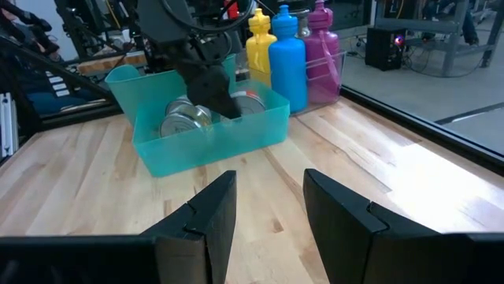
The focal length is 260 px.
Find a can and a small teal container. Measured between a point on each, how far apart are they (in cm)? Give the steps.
Can: at (187, 118), depth ≈ 39.4 cm
Small teal container: at (179, 152), depth ≈ 38.8 cm
Gap in the image plane ≈ 5.3 cm
Depth gap = 39.4 - 38.8 = 0.6 cm
Total distance = √(gap in the image plane² + depth gap²) = √(5.3² + 0.6²) = 5.3 cm
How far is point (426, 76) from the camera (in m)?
2.861
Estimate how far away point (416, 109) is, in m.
2.223
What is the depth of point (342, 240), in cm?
7.2
